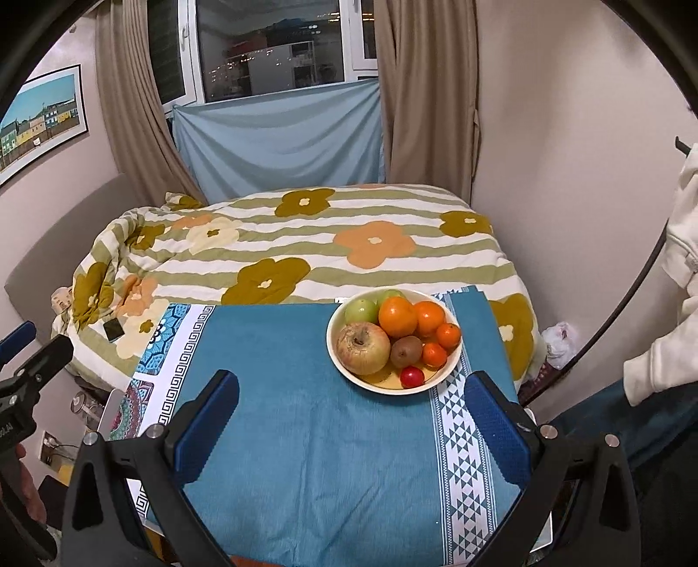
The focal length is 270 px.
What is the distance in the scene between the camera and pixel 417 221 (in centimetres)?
102.2

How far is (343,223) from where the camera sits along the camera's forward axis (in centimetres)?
103.7

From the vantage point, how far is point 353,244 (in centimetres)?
93.6

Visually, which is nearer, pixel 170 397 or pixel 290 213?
pixel 170 397

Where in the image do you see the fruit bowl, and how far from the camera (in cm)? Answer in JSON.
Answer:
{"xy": [349, 378], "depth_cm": 33.3}

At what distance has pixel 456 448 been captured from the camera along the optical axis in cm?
28.2

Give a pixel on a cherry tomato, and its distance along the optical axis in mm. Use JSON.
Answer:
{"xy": [411, 377], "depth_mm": 332}

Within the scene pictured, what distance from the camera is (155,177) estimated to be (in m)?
1.311

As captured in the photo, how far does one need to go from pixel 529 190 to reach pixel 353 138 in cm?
102.6

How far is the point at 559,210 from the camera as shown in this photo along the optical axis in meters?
0.673

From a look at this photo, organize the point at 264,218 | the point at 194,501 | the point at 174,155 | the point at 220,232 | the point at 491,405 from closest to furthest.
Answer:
the point at 491,405 → the point at 194,501 → the point at 220,232 → the point at 264,218 → the point at 174,155

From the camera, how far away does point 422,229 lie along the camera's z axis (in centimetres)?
99.0

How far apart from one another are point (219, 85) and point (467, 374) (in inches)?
72.29

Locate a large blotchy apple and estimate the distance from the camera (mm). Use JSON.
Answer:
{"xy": [363, 347], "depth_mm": 332}

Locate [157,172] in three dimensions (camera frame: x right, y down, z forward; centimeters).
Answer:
(-129.1, -83.9, 130.1)

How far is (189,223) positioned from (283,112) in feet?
2.707

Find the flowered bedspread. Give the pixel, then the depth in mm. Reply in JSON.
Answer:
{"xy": [284, 244], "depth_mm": 967}

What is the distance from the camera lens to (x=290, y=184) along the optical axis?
1556mm

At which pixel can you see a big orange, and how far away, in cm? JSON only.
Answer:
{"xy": [397, 315], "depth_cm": 34.9}

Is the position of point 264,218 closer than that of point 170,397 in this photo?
No

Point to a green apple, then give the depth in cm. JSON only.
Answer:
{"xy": [361, 311], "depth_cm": 39.3}

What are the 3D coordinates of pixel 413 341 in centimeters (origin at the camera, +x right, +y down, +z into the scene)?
(8.3, 5.7, 33.8)

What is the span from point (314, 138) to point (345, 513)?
5.418 feet
